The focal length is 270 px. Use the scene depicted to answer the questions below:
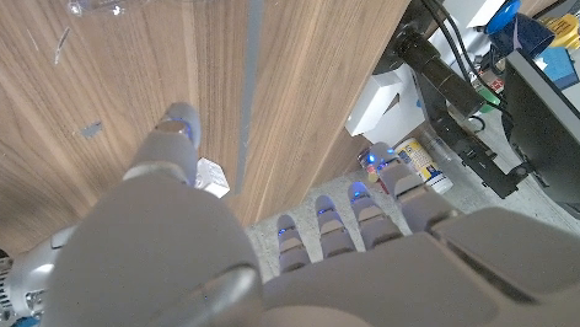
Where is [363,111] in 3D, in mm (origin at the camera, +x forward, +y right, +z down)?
(632, 160, -105)

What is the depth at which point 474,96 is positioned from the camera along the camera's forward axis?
18.36 inches

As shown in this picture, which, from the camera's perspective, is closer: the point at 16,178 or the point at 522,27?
the point at 16,178

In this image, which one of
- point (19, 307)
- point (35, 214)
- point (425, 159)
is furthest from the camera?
point (425, 159)

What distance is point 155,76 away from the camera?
0.32 m

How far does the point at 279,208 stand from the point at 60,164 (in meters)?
0.58

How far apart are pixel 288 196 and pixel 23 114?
2.018ft

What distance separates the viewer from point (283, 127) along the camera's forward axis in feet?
1.72

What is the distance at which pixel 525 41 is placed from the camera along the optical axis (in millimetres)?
686

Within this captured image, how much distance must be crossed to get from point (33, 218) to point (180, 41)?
331 mm

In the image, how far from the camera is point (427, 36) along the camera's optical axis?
608 mm

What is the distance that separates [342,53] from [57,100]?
389mm

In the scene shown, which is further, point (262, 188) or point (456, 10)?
point (262, 188)

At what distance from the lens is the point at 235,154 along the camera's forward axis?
51.1cm

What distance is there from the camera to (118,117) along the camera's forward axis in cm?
32.7

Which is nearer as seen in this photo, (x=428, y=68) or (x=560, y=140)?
(x=428, y=68)

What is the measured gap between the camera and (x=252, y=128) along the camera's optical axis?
1.571 ft

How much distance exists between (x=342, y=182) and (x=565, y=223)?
943 millimetres

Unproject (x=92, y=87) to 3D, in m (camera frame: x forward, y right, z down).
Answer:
(0.286, -0.216, -0.076)

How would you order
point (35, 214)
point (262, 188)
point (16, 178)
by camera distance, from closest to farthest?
point (16, 178) < point (35, 214) < point (262, 188)

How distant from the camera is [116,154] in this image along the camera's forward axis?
36.6 cm

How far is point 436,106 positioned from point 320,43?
1.241 ft

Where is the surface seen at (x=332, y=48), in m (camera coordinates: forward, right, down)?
(0.437, 0.063, -0.160)
